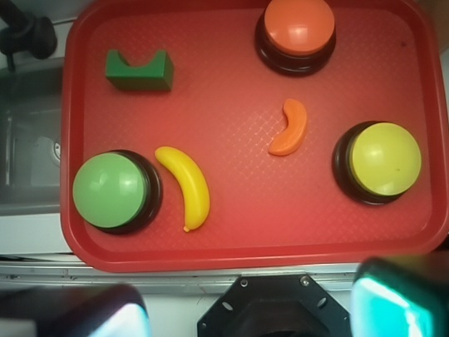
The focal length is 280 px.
By my estimate, the banana is 11 inches from the camera.
The green button near <110, 182> has a width of 3 inches.
From the lens, the red tray is about 12 inches away.
